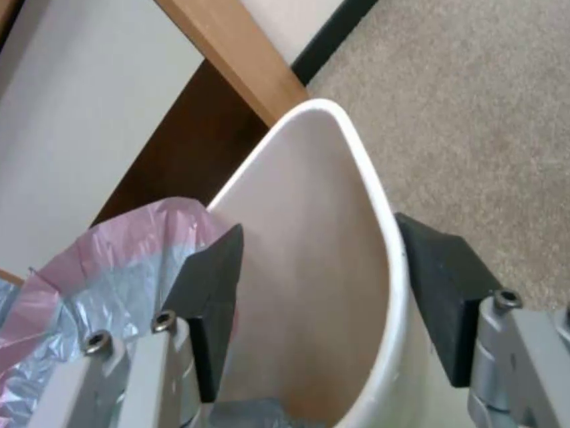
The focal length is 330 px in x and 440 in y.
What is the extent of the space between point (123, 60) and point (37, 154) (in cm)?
14.0

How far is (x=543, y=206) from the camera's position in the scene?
34.5 cm

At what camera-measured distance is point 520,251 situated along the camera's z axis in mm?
346

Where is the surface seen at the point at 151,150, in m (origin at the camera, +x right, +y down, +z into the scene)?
(-0.300, -0.107, 0.742)

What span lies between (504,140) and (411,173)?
0.12 metres

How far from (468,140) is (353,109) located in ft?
0.78

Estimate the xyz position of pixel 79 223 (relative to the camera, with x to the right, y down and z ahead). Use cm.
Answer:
(-28.2, 1.0, 45.5)

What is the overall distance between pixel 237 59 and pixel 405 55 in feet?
1.08

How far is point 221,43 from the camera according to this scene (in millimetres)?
406

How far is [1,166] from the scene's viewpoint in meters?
0.39

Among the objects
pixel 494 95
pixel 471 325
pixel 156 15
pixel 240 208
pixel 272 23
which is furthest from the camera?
pixel 272 23

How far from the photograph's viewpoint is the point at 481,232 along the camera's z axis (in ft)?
1.25

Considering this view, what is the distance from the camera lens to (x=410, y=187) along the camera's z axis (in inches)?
18.56

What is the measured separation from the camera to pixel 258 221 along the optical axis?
223mm

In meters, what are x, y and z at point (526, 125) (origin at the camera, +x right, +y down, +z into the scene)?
(0.300, -0.083, 0.391)

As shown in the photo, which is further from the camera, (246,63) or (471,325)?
(246,63)

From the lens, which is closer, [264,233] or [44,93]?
[264,233]

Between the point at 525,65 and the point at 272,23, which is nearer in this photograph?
the point at 525,65

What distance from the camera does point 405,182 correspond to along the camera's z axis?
481 millimetres

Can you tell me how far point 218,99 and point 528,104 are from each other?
561 mm

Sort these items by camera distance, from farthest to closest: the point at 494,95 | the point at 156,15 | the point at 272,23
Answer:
the point at 272,23 → the point at 494,95 → the point at 156,15

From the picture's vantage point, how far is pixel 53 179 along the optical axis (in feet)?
1.36

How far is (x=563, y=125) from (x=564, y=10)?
0.475 ft
